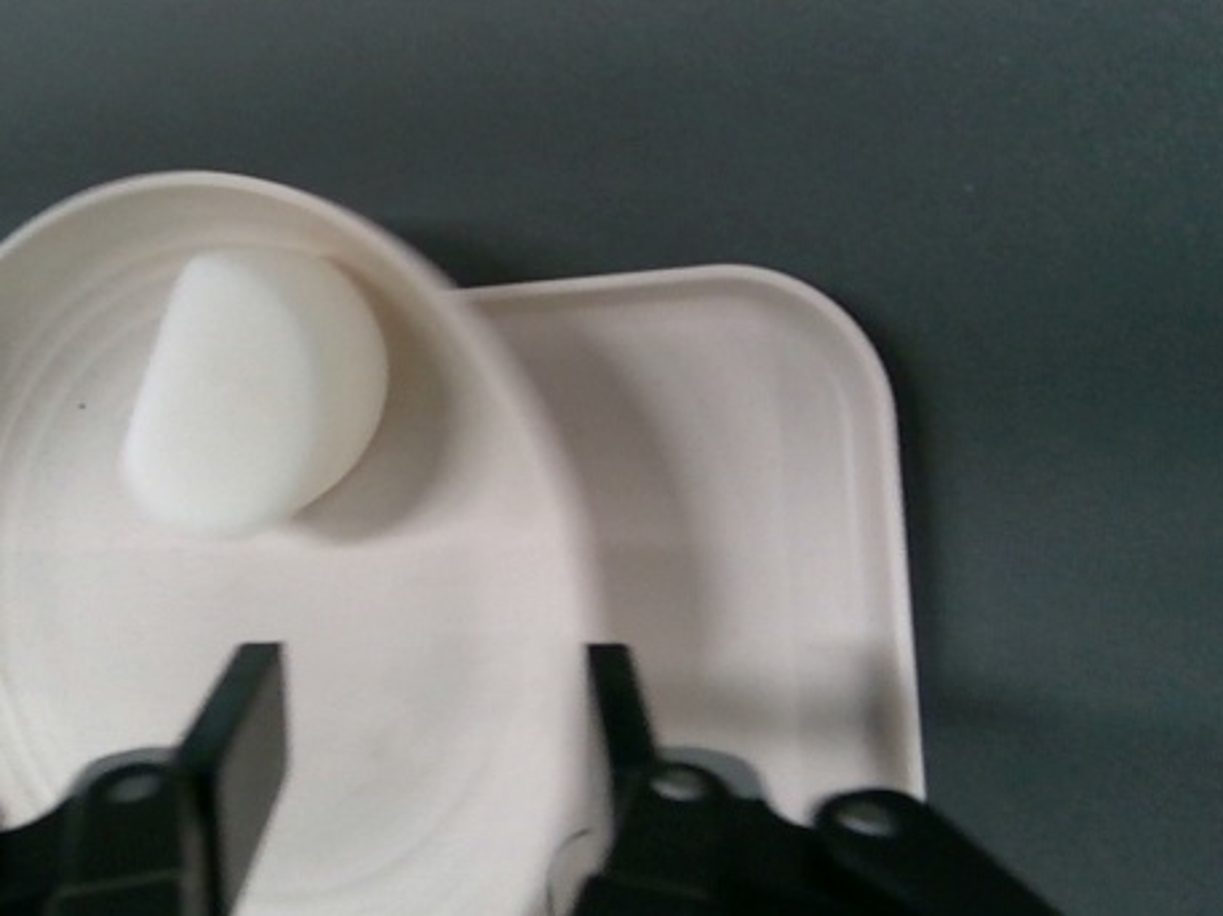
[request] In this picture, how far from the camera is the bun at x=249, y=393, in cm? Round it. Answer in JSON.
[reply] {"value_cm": 21}
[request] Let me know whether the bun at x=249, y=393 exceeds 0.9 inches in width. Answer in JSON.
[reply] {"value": true}
